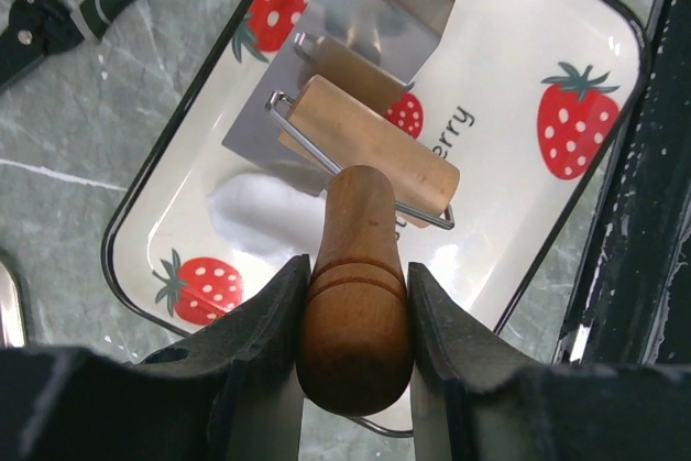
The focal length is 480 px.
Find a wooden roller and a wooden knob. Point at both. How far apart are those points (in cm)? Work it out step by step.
Wooden roller: at (360, 141), depth ≈ 23.6 cm
Wooden knob: at (354, 348), depth ≈ 8.1 cm
Offset in the image plane ≈ 6.0 cm
Depth offset = 23.6 - 8.1 = 15.5 cm
Straight-line distance = √(offset in the image plane² + depth offset²) = √(6.0² + 15.5²) = 16.6 cm
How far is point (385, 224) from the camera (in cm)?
15.3
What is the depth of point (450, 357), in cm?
7.8
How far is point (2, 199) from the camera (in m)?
0.299
